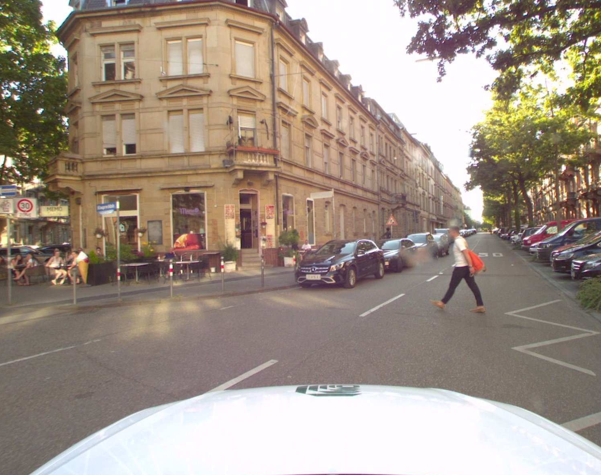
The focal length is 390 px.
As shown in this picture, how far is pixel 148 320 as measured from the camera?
8.37 metres

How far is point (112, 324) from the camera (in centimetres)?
807

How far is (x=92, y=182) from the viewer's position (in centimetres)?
1957

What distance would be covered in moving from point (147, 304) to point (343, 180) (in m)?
20.7

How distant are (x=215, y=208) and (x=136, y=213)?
3.89 m

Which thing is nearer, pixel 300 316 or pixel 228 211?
pixel 300 316

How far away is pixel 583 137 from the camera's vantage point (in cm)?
1698

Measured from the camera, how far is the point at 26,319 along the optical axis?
9.73 meters

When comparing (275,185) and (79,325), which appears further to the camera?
(275,185)

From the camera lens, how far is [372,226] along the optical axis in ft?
117

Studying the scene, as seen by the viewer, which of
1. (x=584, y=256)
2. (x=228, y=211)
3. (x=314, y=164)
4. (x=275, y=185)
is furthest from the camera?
(x=314, y=164)

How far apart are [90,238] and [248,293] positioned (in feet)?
37.9

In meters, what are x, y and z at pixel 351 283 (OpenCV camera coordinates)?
(1.59, 1.41, 12.03)

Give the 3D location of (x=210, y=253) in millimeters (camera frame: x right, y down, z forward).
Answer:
(-4035, 689, 17849)

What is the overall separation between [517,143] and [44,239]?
176ft

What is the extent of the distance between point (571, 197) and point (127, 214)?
49216 mm

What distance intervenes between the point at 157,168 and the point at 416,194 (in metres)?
44.6

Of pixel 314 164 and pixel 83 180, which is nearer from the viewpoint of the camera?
pixel 83 180

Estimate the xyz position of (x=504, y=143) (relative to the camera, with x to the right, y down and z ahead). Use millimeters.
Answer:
(10135, -4595, 18859)

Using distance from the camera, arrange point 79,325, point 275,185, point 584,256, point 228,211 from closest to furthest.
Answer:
point 79,325
point 584,256
point 228,211
point 275,185

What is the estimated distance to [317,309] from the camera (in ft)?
27.3

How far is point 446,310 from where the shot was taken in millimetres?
7759

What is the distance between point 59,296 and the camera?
42.1 feet
